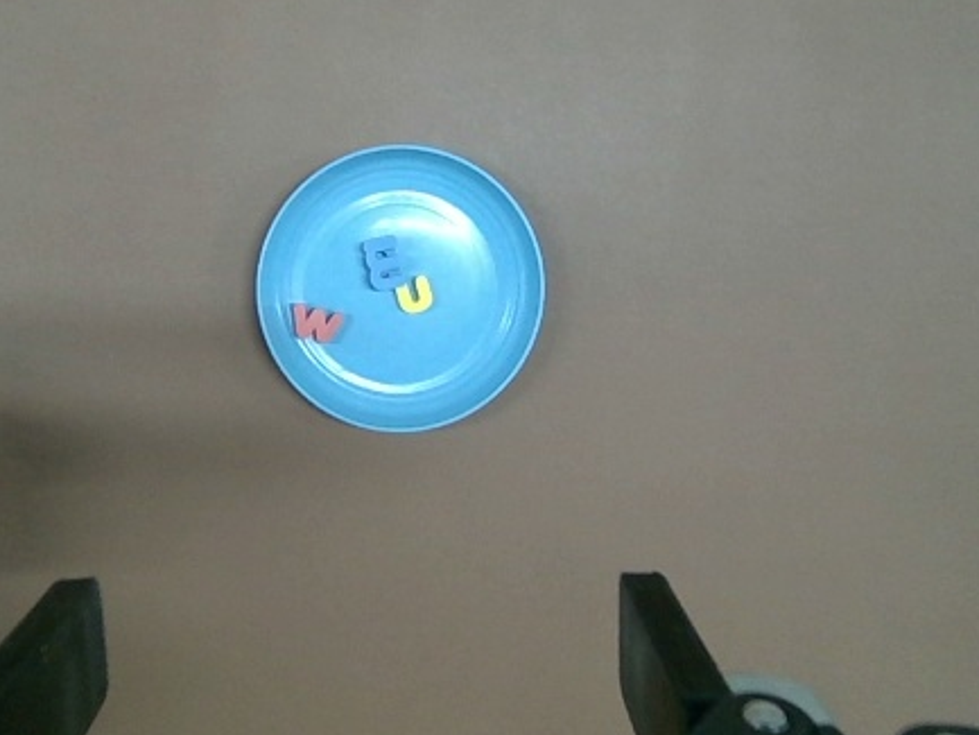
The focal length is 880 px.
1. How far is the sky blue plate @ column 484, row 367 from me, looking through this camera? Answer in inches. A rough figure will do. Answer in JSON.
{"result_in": 24}
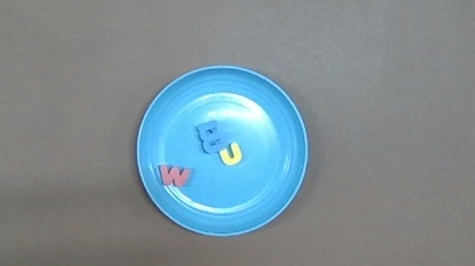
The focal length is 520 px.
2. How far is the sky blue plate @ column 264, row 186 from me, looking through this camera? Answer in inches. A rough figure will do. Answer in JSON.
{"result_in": 25}
